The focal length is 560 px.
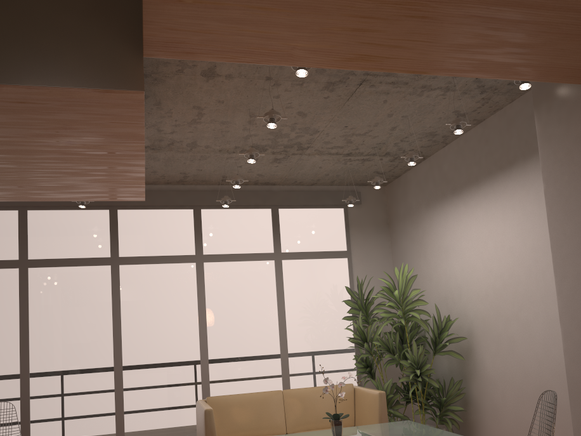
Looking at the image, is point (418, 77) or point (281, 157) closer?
point (418, 77)

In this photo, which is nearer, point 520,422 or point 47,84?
point 47,84

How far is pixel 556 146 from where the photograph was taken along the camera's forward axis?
3689 millimetres

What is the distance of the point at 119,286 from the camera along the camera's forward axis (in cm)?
675

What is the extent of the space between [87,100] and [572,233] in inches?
116

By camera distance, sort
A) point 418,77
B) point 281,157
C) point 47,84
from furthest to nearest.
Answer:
point 281,157, point 418,77, point 47,84

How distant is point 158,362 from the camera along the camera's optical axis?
21.9 feet

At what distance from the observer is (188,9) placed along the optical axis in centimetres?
245

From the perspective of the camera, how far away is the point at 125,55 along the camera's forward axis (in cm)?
279

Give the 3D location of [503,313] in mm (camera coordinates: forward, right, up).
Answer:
(5313, 2055, -915)

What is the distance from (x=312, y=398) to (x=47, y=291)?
11.0 ft

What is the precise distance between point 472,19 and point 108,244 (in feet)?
17.4

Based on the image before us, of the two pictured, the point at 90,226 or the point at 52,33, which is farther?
the point at 90,226

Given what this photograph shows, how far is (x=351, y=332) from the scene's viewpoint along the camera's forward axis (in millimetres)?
7350

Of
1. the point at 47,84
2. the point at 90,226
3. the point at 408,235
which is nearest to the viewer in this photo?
the point at 47,84

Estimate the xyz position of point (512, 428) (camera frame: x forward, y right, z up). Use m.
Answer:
(5.14, 2.11, -2.00)

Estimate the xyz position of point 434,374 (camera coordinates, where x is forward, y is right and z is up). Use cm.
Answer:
(657, 173, -188)

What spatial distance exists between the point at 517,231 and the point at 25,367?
18.0ft

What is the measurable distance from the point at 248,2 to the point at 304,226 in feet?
17.0

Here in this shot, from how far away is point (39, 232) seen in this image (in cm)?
667

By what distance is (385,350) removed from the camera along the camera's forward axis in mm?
5984

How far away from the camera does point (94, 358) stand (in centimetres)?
650

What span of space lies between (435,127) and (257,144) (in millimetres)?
1832
